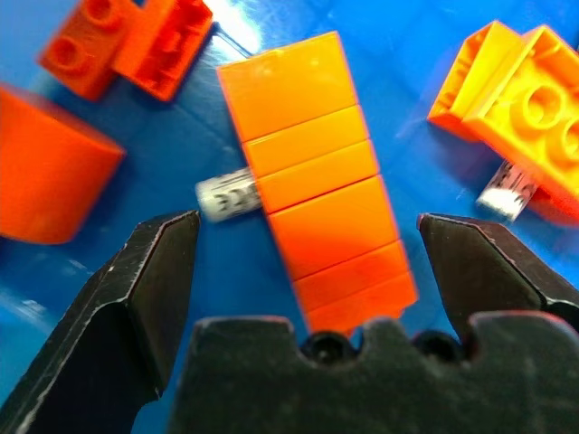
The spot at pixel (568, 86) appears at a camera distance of 103 mm.
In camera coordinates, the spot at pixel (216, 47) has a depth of 112 mm.
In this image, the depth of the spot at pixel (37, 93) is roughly 104 mm.
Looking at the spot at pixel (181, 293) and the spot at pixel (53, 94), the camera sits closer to the spot at pixel (181, 293).
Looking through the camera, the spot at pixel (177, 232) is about 85 mm away.
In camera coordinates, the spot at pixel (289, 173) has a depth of 100 mm.
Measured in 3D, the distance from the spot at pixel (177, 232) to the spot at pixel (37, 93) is 65 mm.
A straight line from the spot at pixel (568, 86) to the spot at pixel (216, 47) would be 106 mm long.
